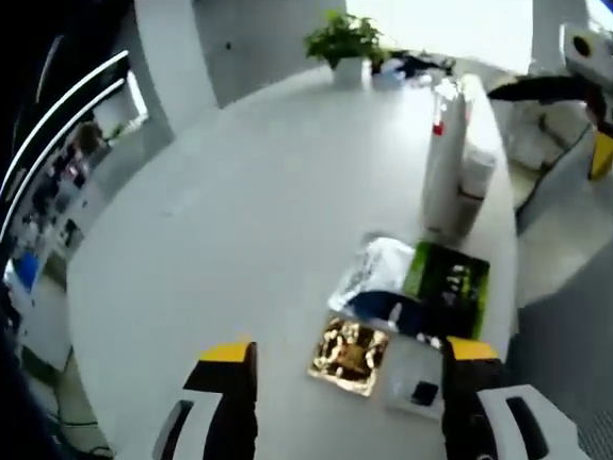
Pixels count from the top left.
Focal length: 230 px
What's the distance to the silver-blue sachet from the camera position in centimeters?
22.4 centimeters
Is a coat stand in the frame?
no
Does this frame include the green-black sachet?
yes
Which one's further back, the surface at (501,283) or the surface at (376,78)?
the surface at (376,78)
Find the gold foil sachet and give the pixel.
(350,351)
